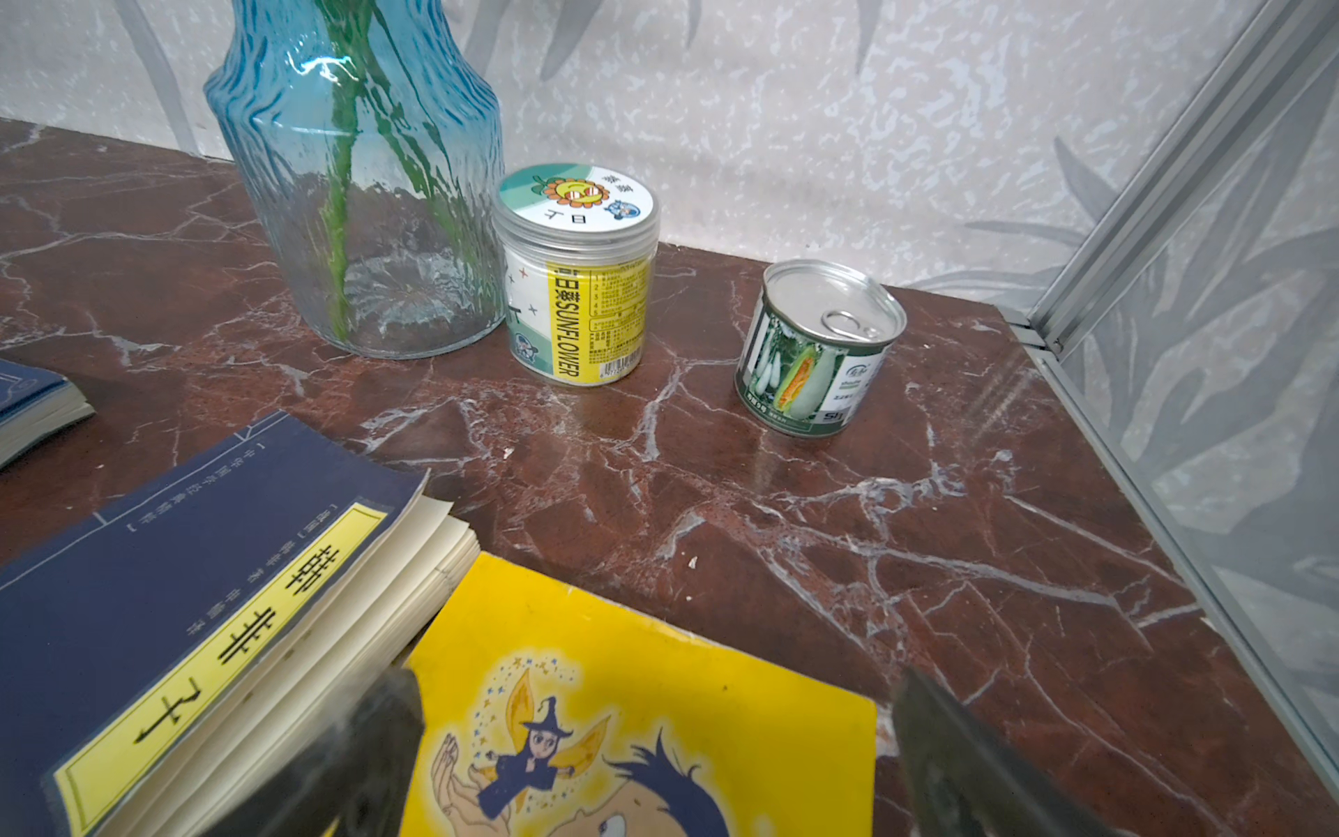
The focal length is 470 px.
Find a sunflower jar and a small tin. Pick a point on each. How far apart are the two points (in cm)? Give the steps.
Sunflower jar: at (580, 275), depth ≈ 22.6 cm
Small tin: at (818, 349), depth ≈ 23.2 cm
Gap in the image plane ≈ 12.1 cm
Depth gap = 23.2 - 22.6 = 0.6 cm
Distance = sqrt(gap in the image plane^2 + depth gap^2) = sqrt(12.1^2 + 0.6^2) = 12.1 cm
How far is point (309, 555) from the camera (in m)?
0.17
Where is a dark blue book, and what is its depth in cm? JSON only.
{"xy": [180, 580], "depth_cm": 16.2}
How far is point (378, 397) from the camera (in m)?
0.25
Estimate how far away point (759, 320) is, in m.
0.25
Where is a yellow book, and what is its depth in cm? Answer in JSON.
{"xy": [725, 673], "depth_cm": 15.7}
